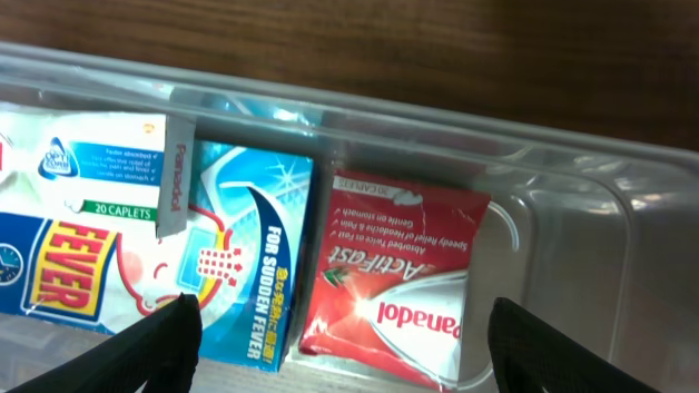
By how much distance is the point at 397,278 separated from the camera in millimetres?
155

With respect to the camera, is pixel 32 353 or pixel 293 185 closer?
pixel 293 185

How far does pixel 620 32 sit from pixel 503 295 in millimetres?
152

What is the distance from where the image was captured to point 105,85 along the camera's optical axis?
13.5 cm

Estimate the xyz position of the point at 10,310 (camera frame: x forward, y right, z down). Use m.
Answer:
(0.177, -0.170, 0.057)

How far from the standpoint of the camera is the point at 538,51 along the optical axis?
0.194 m

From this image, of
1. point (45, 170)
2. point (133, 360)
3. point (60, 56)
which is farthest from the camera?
point (60, 56)

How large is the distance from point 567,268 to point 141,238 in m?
0.216

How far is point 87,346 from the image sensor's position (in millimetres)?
198

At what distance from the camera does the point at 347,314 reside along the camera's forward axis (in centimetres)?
15.6

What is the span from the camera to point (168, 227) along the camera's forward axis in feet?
0.498

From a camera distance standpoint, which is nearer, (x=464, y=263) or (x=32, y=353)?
(x=464, y=263)

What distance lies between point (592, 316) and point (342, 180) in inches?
5.97

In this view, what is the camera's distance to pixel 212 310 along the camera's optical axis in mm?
169

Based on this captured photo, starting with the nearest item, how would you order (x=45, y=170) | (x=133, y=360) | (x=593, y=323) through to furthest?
(x=133, y=360)
(x=45, y=170)
(x=593, y=323)

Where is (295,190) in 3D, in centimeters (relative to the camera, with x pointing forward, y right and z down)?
(16.7, -2.5, -0.3)

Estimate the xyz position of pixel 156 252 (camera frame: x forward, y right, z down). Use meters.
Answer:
(0.171, -0.093, 0.027)

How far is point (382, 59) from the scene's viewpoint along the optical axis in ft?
0.654

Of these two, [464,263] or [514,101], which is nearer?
[464,263]

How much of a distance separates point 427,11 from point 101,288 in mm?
222

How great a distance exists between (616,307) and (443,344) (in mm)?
107

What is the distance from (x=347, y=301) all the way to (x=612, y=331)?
14.4cm

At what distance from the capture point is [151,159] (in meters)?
0.141
